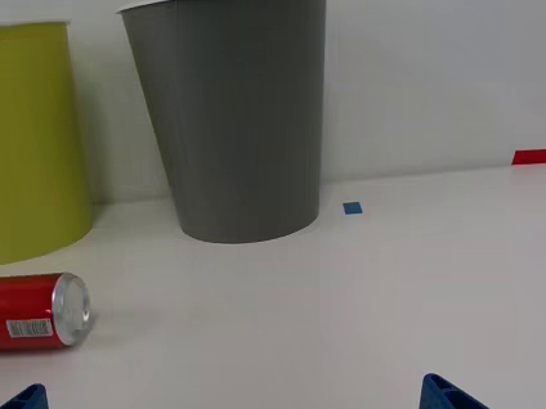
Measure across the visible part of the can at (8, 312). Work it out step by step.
Actual size: about 5.1 cm
Opposite edges: (6, 276), (10, 348)
Apparent size = sqrt((10 - 6)^2 + (348 - 276)^2) = 72 px
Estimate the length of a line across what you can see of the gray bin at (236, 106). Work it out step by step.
Actual size: about 16.4 cm
Opposite edges: (154, 126), (321, 105)
Apparent size = sqrt((321 - 154)^2 + (126 - 105)^2) = 168 px
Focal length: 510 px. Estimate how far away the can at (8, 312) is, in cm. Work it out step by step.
Depth = focal length * actual size / apparent size = 510 * 5.1 / 72 = 36.1 cm
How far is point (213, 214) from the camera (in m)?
0.50
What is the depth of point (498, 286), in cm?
37.7
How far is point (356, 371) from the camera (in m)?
0.31
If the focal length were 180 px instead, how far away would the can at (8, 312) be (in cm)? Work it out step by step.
Depth = focal length * actual size / apparent size = 180 * 5.1 / 72 = 12.7 cm
